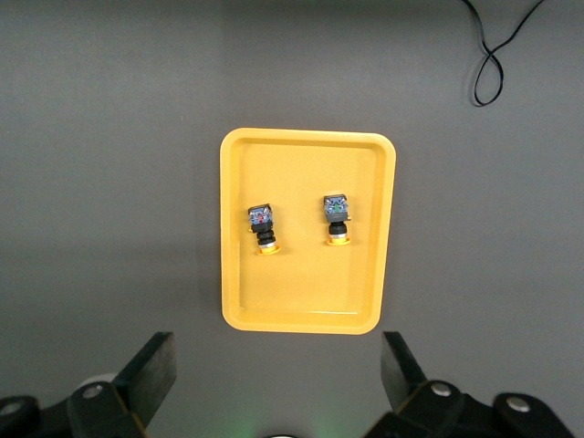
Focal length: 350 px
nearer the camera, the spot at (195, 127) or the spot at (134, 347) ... The spot at (195, 127).
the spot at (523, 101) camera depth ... 53.4 cm.
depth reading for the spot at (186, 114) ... 54.6 cm.
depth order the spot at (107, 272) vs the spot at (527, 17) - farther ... The spot at (107, 272).
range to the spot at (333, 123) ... 54.6 cm.
